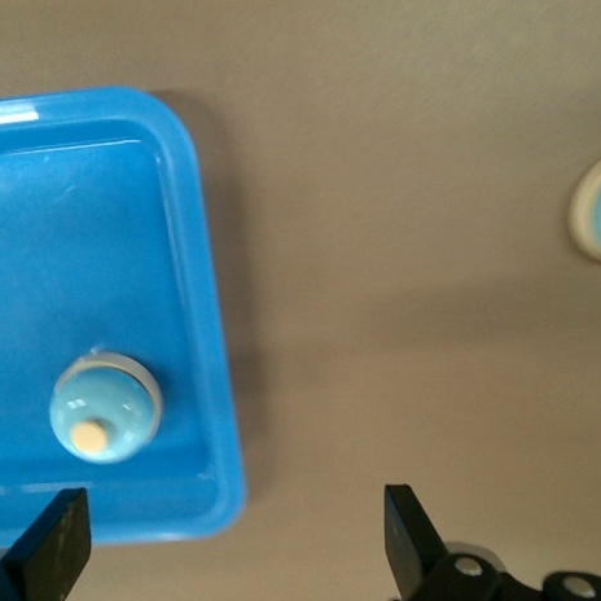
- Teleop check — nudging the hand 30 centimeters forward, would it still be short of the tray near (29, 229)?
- nope
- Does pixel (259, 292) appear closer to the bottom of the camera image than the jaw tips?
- nope
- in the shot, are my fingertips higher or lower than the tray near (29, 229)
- lower
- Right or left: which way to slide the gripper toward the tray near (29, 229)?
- left
